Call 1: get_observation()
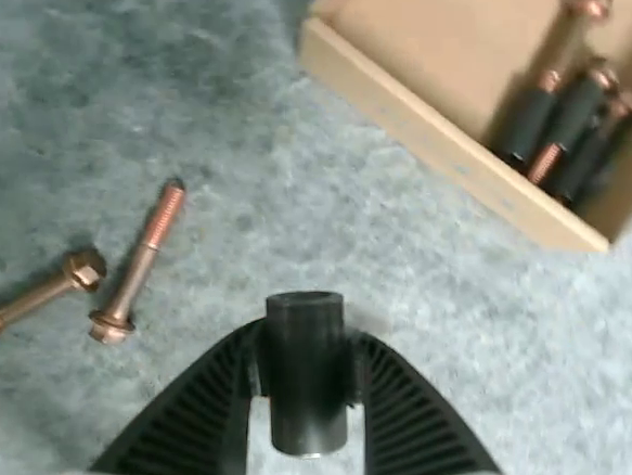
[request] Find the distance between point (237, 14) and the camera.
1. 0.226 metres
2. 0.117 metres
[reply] 1.
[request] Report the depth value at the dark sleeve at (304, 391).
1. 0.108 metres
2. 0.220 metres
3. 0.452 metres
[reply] 1.
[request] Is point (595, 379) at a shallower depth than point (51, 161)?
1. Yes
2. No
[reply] 2.
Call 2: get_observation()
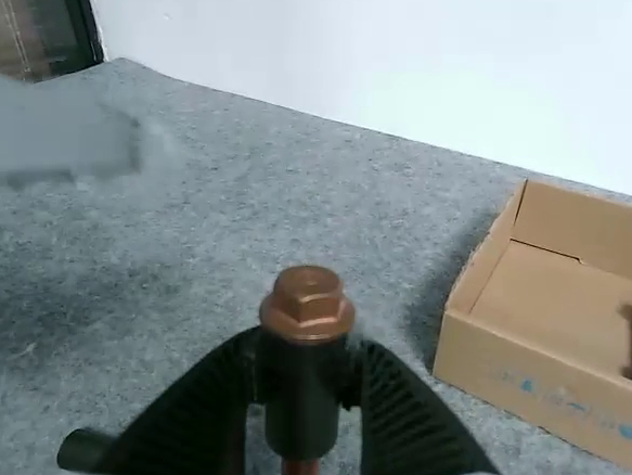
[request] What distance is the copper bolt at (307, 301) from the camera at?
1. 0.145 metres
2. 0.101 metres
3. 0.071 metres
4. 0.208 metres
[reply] 2.
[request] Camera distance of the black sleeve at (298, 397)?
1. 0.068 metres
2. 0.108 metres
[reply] 2.
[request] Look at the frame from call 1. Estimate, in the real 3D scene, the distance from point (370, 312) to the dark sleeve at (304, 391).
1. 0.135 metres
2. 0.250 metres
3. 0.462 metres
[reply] 1.
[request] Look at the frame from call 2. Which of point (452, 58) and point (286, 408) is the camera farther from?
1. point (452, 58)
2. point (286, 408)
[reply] 1.
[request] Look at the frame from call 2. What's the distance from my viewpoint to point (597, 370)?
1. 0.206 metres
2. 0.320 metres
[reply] 1.
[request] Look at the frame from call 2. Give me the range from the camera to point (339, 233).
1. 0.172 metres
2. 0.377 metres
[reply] 2.
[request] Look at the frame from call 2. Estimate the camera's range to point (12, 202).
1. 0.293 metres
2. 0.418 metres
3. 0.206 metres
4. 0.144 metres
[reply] 2.
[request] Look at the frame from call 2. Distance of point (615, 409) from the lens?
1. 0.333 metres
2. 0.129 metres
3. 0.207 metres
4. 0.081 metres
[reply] 3.
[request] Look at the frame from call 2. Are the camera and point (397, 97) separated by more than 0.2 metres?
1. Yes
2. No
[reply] 1.
